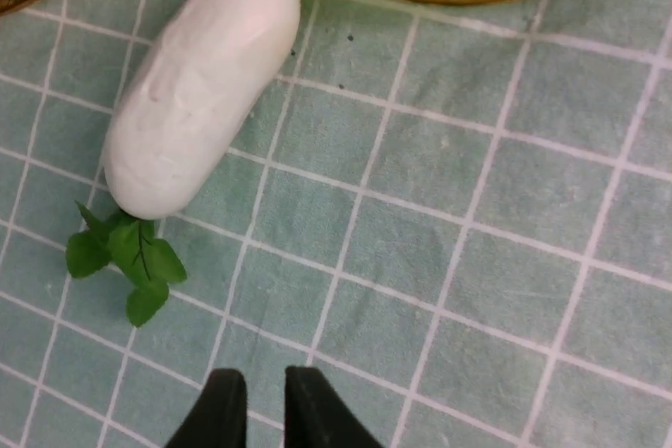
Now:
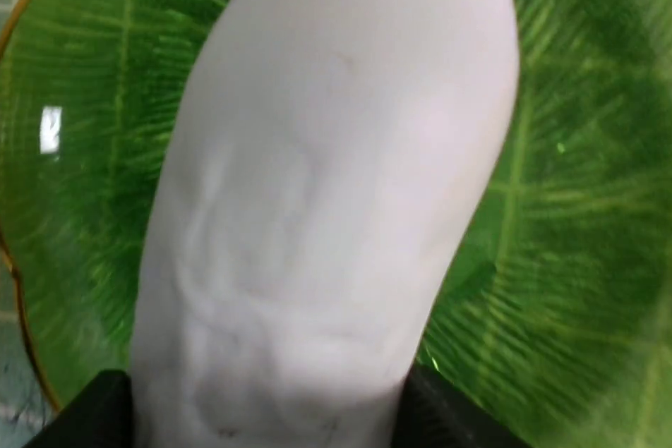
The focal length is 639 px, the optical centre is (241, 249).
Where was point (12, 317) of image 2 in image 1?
out of view
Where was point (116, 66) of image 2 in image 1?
out of view
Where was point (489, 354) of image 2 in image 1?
out of view
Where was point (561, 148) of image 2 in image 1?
out of view
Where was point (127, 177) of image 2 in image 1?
out of view
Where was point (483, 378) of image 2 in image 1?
out of view
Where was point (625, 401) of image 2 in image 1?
out of view
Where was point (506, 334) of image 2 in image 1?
out of view
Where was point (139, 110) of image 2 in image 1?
out of view
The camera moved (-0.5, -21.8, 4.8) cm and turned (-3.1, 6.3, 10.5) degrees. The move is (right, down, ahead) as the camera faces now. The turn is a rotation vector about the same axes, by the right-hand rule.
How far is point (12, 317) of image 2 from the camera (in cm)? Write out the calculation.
Same point in image 1: out of view, so can't triangulate
Depth ~ 26.0 cm
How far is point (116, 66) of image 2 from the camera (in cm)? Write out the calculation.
Same point in image 1: out of view, so can't triangulate
Depth ~ 22.1 cm
